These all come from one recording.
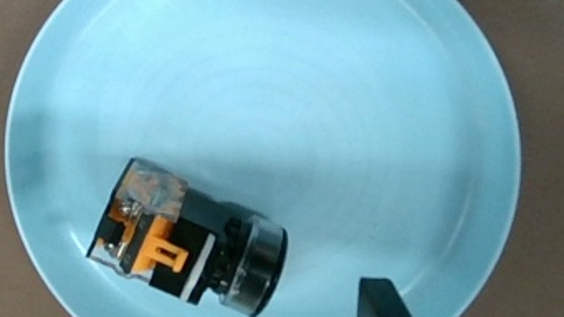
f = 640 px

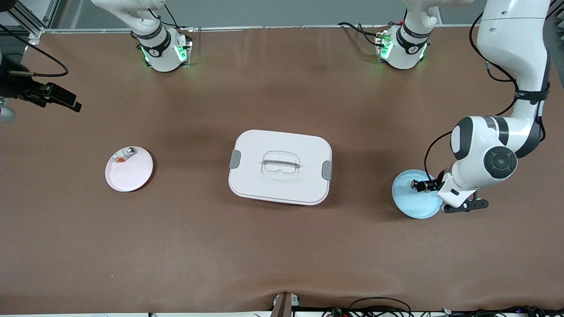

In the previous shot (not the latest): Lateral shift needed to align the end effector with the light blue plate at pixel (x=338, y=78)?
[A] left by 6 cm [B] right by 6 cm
B
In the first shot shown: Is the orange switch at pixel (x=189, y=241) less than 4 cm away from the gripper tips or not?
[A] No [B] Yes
A
